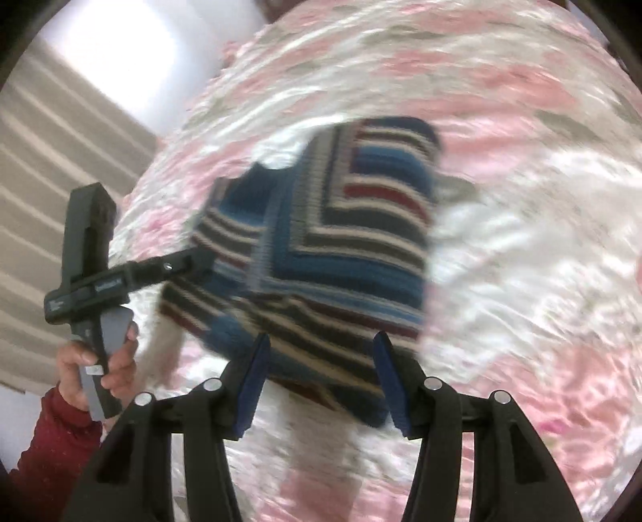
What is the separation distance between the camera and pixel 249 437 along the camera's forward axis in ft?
0.734

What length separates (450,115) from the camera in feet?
0.855

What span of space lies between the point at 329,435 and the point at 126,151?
4.630ft

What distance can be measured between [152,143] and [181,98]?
39.3 centimetres

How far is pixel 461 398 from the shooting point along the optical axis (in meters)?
0.069

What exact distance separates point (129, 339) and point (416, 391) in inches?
9.94

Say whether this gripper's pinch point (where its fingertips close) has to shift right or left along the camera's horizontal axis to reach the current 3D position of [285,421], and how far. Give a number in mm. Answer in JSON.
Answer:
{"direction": "left", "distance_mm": 38}

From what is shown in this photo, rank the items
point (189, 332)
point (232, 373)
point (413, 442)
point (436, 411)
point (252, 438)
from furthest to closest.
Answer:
1. point (189, 332)
2. point (252, 438)
3. point (413, 442)
4. point (232, 373)
5. point (436, 411)

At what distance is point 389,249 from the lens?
207mm

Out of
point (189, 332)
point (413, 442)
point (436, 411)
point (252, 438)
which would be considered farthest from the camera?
point (189, 332)

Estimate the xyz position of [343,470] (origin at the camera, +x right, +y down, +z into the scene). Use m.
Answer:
(0.022, 0.188, 0.179)

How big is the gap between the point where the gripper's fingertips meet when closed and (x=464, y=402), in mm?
80

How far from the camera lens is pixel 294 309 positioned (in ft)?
0.790

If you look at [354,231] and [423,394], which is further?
[354,231]

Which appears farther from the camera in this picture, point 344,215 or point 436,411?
point 344,215

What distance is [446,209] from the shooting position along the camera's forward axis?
23.9 centimetres

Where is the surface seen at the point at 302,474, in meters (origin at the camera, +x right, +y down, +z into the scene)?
(-0.019, 0.208, 0.192)

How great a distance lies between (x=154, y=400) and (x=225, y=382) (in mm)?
29

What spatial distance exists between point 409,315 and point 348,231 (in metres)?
0.093

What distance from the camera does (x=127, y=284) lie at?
151 millimetres

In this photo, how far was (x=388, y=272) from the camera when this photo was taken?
0.206m

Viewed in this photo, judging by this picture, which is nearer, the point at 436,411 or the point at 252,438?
the point at 436,411

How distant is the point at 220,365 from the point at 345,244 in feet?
0.685

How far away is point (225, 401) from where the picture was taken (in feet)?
0.239

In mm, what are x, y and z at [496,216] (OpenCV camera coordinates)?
(183, -59, 204)

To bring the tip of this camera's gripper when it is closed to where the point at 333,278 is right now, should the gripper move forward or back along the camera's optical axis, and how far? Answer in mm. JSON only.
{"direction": "forward", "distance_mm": 96}

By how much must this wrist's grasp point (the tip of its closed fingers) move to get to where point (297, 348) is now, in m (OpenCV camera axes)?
(-0.023, 0.037, 0.102)
